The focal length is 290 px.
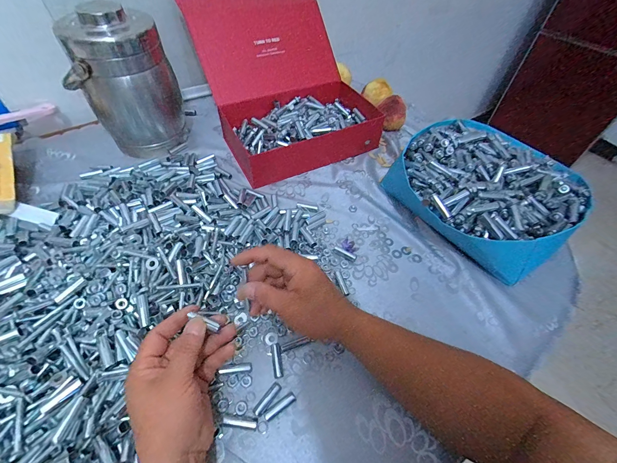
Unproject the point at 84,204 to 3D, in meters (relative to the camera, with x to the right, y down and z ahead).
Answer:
(-0.374, -0.046, 0.488)

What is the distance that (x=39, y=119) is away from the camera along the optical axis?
622 mm

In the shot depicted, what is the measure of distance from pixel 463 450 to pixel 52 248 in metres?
0.567

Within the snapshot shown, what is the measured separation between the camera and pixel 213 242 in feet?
1.463

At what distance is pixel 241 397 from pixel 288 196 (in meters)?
0.336

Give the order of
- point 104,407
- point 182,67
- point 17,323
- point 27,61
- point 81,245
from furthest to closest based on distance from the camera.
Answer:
point 182,67, point 27,61, point 81,245, point 17,323, point 104,407

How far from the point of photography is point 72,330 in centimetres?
35.0

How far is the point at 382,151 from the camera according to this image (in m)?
0.643

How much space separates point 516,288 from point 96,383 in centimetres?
57.4

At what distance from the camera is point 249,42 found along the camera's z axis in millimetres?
617

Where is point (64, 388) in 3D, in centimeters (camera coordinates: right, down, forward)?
(-26.6, 17.1, 31.8)

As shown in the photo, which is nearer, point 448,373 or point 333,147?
point 448,373

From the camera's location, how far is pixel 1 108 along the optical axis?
578 millimetres

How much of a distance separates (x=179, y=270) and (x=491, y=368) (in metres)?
0.389

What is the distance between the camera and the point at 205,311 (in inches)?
15.11

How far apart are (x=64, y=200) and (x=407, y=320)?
589 millimetres

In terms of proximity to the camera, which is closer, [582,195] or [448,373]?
[448,373]

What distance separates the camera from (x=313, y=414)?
338mm

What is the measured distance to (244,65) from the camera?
0.613 m

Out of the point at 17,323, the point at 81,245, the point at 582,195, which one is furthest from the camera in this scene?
the point at 582,195

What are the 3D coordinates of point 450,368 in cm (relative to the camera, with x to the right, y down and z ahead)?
(15.2, 14.7, 31.3)

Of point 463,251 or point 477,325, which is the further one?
point 463,251

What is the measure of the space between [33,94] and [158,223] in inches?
17.63
